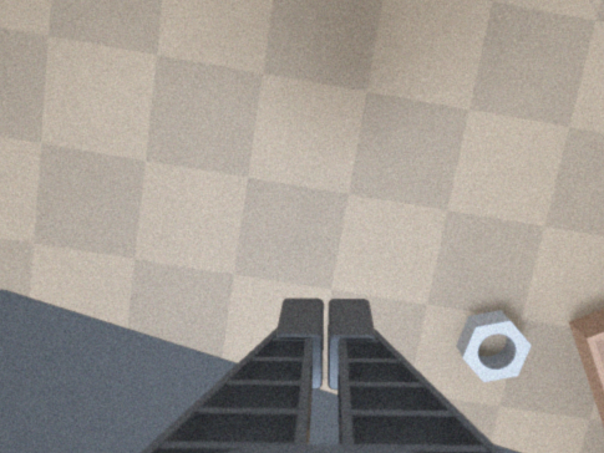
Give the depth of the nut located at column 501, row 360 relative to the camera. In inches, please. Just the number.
10.6
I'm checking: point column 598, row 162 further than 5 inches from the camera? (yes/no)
yes
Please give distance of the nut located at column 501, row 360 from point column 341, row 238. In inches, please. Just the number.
3.5
